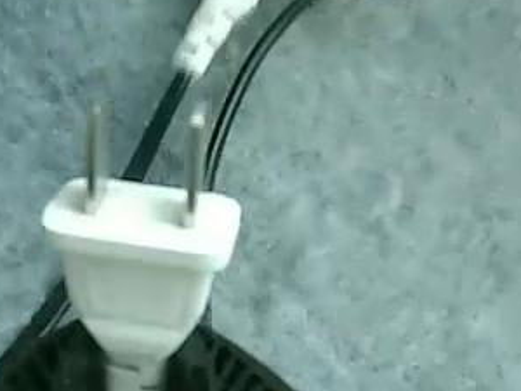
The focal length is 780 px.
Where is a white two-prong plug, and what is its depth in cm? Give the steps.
Position in the image: (145, 249)
Edges: (44, 225), (209, 295)
Size in the image = √((209 - 44)² + (295 - 225)²) = 179 px
Physical size ≈ 2.3 cm
Depth = focal length × physical size / size in the image = 780 × 2.3 / 179 = 10.0 cm
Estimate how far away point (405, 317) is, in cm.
18.6
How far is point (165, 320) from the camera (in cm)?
10.6
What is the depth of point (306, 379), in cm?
18.0
